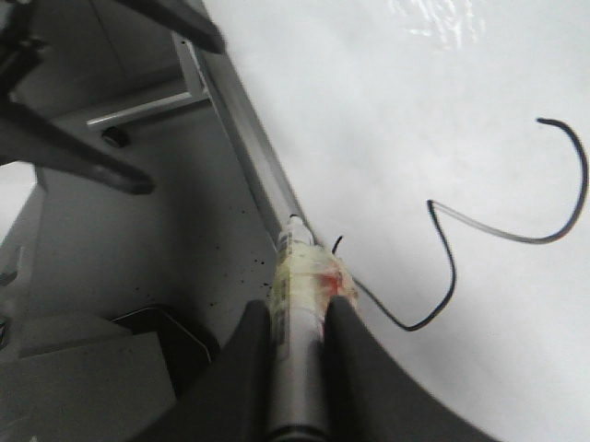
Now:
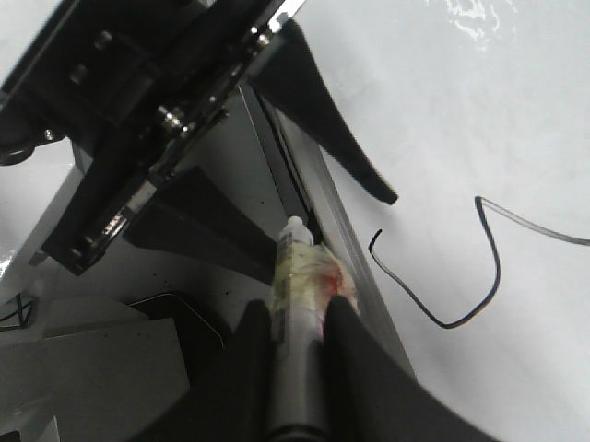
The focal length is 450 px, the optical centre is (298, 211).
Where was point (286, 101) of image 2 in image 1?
moved
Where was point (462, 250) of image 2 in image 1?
[419, 252]
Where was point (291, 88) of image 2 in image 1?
moved
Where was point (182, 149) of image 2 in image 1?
moved
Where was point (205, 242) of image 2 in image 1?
moved
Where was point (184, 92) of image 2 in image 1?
moved
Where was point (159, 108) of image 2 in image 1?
moved
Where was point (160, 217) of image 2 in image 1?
moved
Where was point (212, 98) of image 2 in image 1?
moved
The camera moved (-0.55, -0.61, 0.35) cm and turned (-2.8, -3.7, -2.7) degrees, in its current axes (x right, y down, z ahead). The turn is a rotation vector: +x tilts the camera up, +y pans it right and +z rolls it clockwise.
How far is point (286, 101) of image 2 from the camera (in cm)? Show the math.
Same point in image 1: it moved, so can't triangulate
Depth by eye ≈ 16.6 cm
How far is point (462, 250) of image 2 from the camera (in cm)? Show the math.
Same point in image 1: (419, 252)
Lens distortion: small
With the camera's turn undone = (419, 252) rotated by (2.8, 3.7, 2.7) degrees = (449, 237)
Disparity in x = 449 - 462 = -13 px
Pixels from centre = 449 - 298 = 151 px
Depth = (focal length · move right - pixels from centre · move ahead) / disparity = (450 · (-0.55) - 151 · 0.35) / (-13) = (-247.5 - 52.85) / (-13) = -300.35 / (-13) = 23.1 cm
